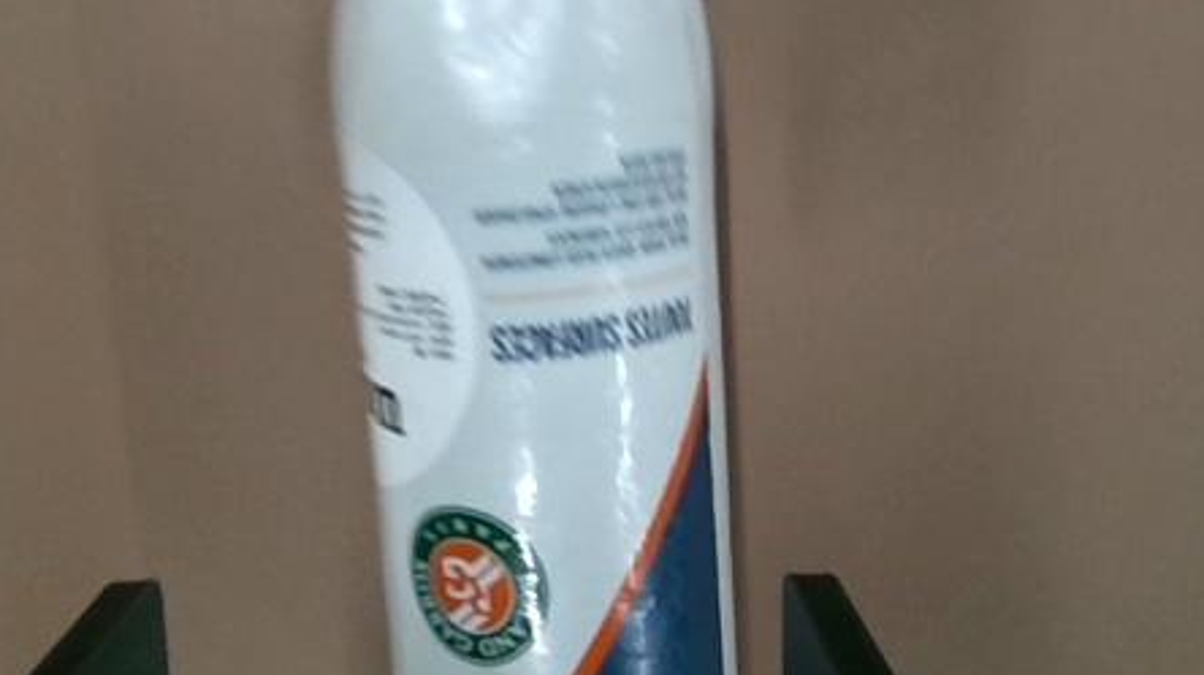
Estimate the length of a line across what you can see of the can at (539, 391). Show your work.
Actual size ≈ 7.0 cm
Opposite edges: (371, 399), (723, 384)
Size in pixels = √((723 − 371)² + (399 − 384)²) = 352 px
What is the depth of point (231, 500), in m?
0.270
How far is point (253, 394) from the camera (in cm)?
26.7
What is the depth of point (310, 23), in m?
0.253
